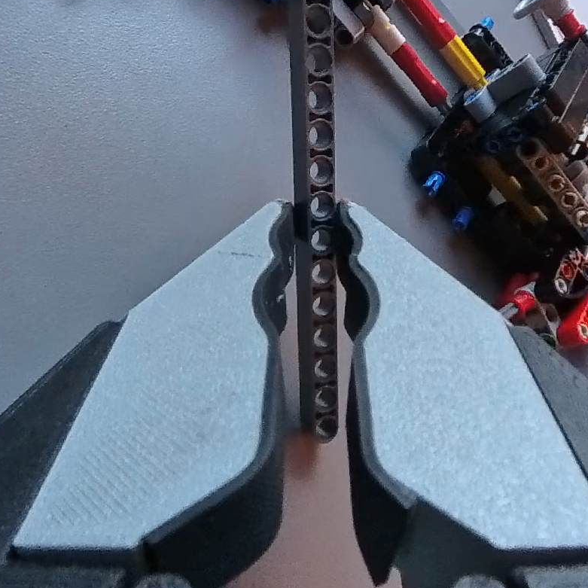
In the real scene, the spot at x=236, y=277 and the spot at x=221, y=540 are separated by 4.7 centimetres, point to point.
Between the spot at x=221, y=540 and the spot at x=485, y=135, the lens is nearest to the spot at x=221, y=540.
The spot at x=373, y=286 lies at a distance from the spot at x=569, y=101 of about 11.5 centimetres.
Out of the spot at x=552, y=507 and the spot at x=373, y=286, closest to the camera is the spot at x=552, y=507.
